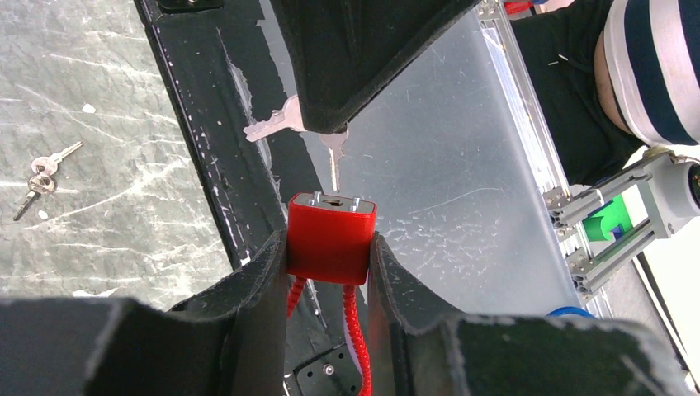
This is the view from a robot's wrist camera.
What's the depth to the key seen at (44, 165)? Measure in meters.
Approximately 0.318 m

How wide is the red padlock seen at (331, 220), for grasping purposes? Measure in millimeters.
Approximately 31 mm

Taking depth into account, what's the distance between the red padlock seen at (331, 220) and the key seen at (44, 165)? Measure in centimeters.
Approximately 32.9 cm

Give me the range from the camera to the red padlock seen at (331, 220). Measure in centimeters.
Approximately 13.0 cm

